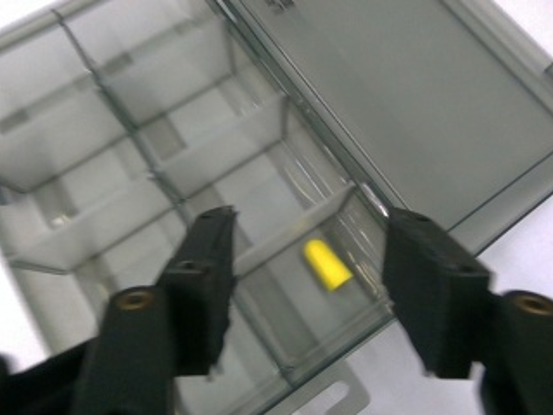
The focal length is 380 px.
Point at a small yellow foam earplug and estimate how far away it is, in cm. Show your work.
Location: (332, 272)
Edges: (306, 243), (342, 283)
Size in pixels = √((342 - 306)² + (283 - 243)²) = 54 px
Actual size ≈ 2.4 cm
Distance = focal length · actual size / size in pixels = 380 · 2.4 / 54 = 16.9 cm
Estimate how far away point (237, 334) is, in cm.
17.2
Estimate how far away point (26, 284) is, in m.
0.18
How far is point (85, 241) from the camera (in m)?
0.16
